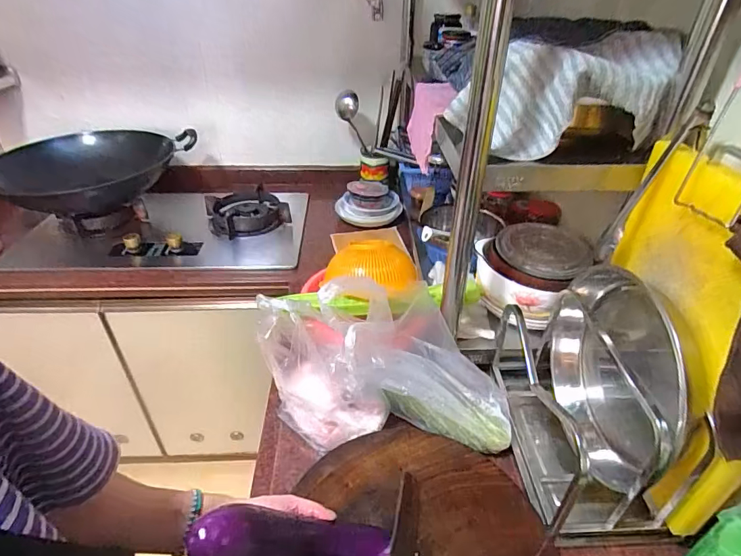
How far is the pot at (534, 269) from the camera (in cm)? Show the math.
Endpoints: (476, 264), (593, 264)
Physical span ≈ 21.4 cm
Span in the image = 593 − 476 = 117 px
Focal length ≈ 430 px
Depth = focal length × physical span / span in the image = 430 × 21.4 / 117 = 78.6 cm
